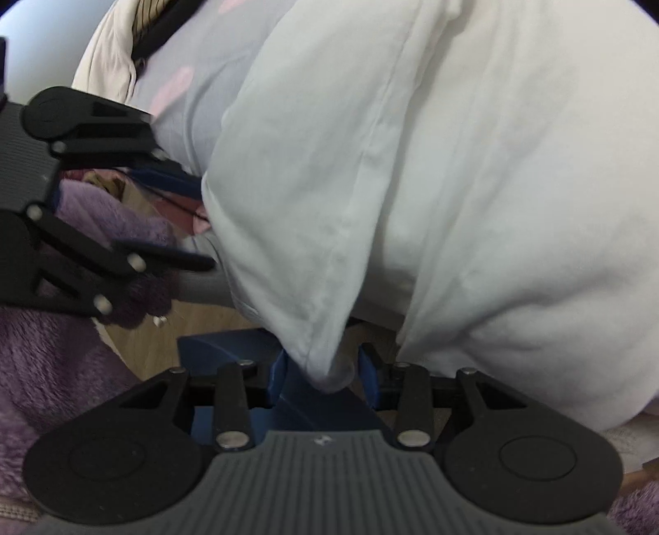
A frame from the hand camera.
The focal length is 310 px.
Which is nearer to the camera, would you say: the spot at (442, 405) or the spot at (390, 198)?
the spot at (442, 405)
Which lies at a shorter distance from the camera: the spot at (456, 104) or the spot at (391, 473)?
the spot at (391, 473)
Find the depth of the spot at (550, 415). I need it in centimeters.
approximately 5 cm
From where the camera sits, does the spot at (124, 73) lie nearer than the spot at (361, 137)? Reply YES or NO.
NO
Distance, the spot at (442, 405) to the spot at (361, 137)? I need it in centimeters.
approximately 10 cm
